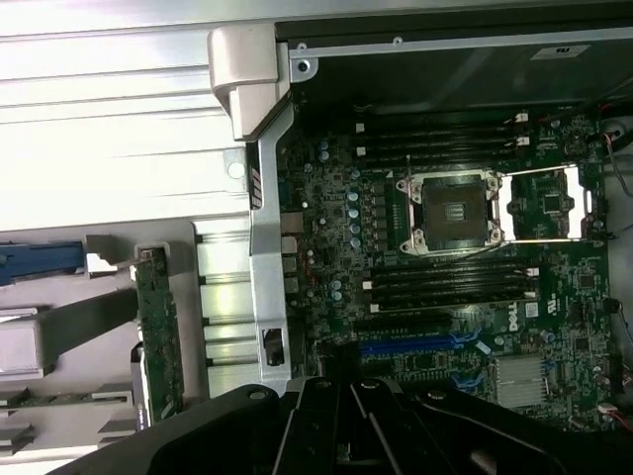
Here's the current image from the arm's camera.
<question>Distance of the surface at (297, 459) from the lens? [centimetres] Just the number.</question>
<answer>7.2</answer>
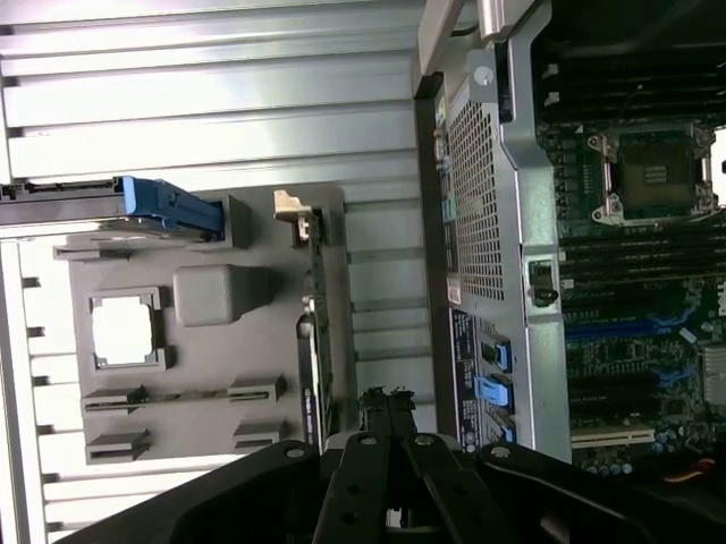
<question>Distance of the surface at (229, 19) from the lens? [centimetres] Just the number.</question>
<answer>35.0</answer>
